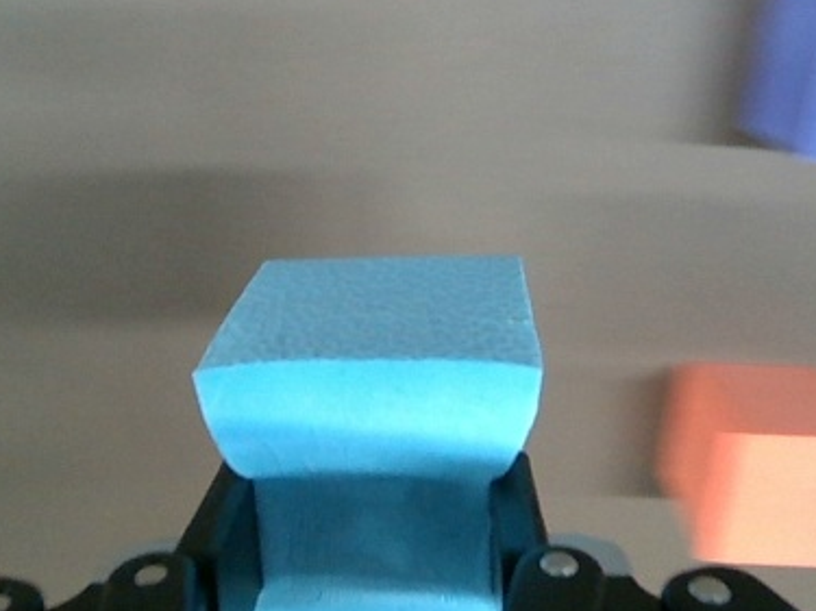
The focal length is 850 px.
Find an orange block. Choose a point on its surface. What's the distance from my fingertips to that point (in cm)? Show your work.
Where the fingertips would meet: pixel (376, 494), depth ≈ 16.4 cm
Orange block: pixel (777, 466), depth ≈ 32.3 cm
Ahead = object depth − fingertip depth = 32.3 − 16.4 = 15.9 cm
Right of the fingertips ≈ 14.4 cm
Down from the fingertips ≈ 4.8 cm
Total distance = √(ahead² + right² + down²) = √(15.9² + 14.4² + 4.8²) = 22.0 cm
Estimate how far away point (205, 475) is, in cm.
38.0
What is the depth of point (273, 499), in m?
0.15
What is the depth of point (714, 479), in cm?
32.8
